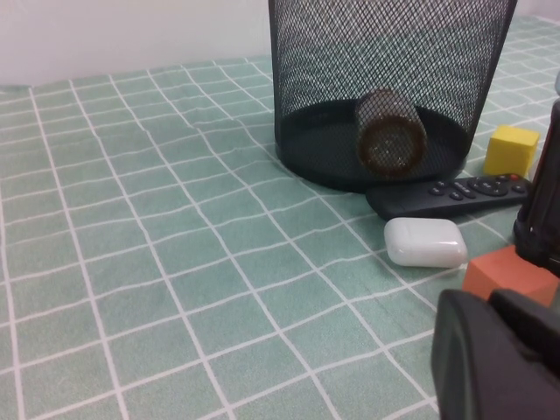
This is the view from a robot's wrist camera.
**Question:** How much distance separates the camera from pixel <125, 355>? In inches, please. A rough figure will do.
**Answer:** 12 in.

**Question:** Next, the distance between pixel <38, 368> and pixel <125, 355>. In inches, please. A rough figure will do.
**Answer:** 2 in.

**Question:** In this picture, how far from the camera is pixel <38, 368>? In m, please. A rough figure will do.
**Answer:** 0.30 m.

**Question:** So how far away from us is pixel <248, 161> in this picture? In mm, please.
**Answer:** 497 mm.

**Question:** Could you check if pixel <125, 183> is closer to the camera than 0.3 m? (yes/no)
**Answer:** No.

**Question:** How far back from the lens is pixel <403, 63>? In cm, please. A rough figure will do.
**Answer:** 38 cm.

